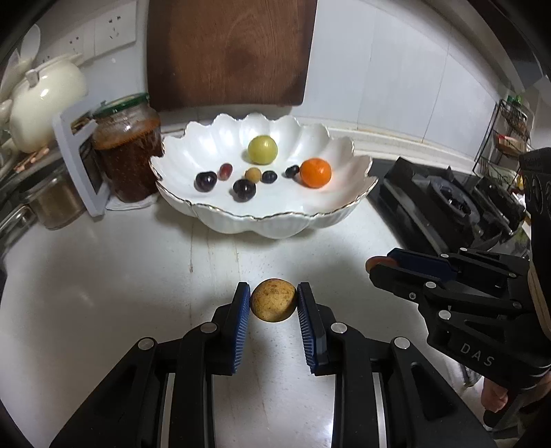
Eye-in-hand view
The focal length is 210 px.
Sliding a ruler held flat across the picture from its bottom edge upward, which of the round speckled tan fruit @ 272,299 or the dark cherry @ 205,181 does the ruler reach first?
the round speckled tan fruit
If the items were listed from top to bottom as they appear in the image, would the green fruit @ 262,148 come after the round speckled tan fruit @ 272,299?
no
